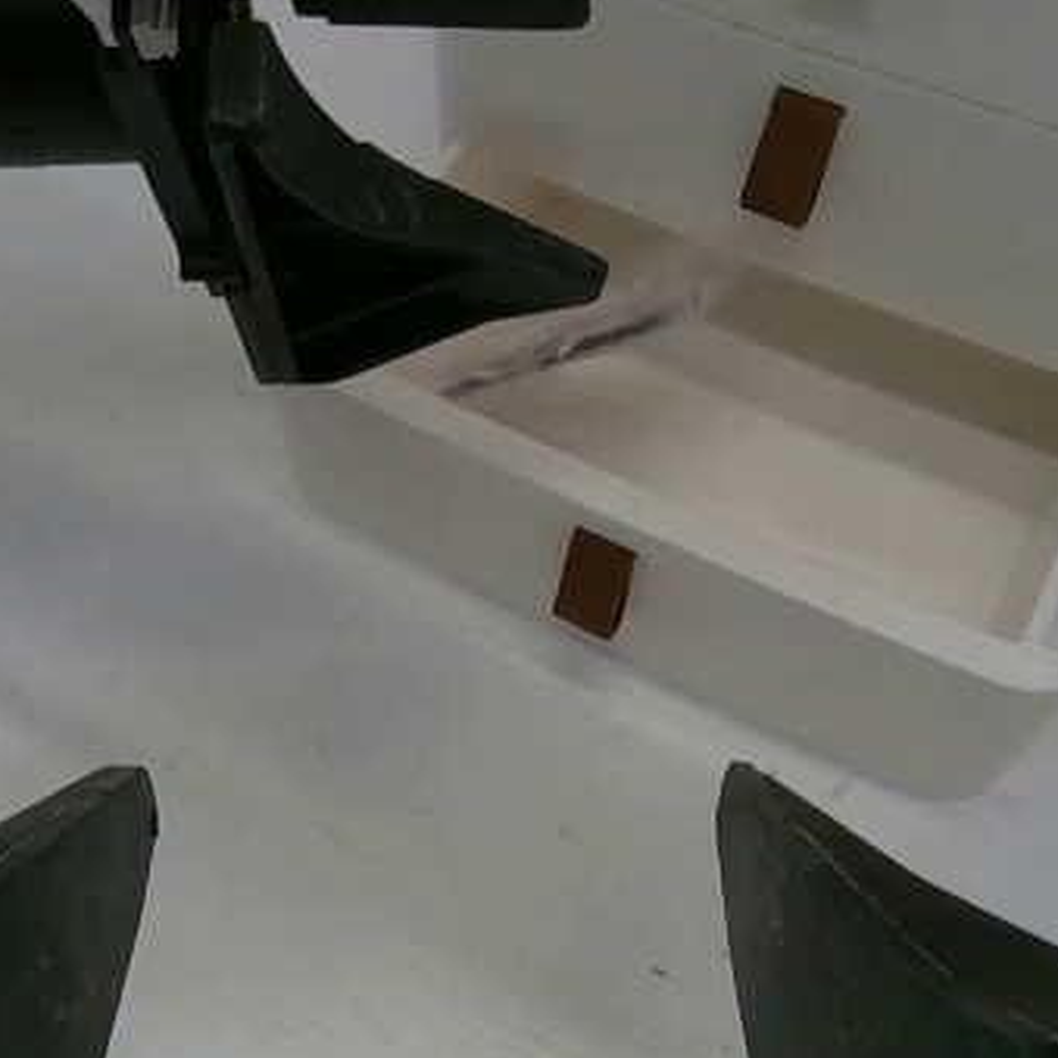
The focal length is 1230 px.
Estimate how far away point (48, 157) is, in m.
0.254
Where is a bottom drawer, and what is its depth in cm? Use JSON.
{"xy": [847, 491], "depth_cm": 43.6}
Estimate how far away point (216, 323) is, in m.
0.486
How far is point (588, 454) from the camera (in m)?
0.448
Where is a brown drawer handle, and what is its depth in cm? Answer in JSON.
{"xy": [791, 160], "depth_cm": 35.0}
